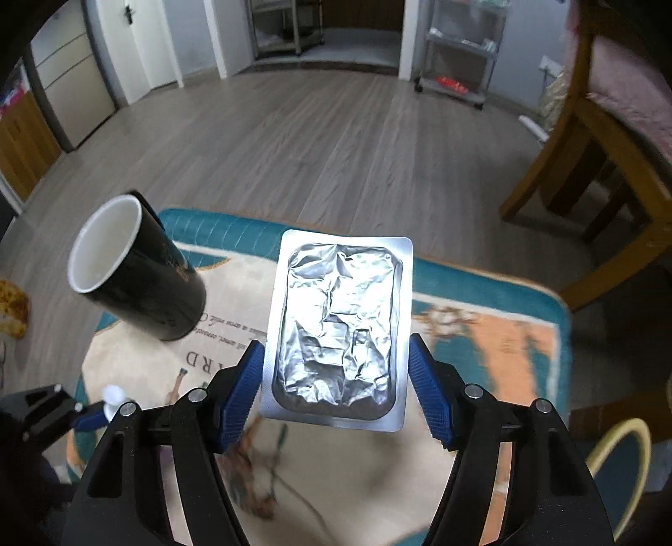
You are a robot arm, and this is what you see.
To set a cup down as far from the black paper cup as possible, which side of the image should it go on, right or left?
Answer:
right
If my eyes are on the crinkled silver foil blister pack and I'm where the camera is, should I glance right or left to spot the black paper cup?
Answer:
left
